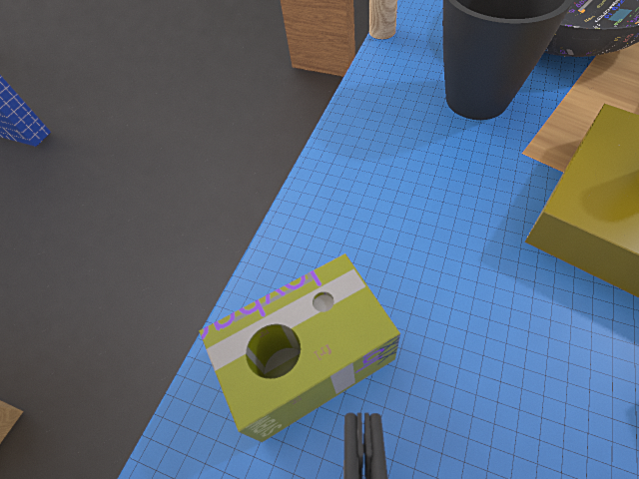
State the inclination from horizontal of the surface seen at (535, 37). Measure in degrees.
approximately 83°
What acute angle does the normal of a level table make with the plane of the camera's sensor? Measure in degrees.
approximately 57°
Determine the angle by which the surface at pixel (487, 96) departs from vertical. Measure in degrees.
approximately 12°
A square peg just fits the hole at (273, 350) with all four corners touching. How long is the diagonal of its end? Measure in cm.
approximately 2 cm
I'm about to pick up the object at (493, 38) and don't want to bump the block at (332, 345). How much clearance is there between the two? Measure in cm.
approximately 15 cm
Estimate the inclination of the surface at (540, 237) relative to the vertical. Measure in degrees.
approximately 0°
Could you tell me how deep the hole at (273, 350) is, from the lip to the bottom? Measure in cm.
approximately 3 cm
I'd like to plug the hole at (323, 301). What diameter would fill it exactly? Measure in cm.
approximately 1 cm
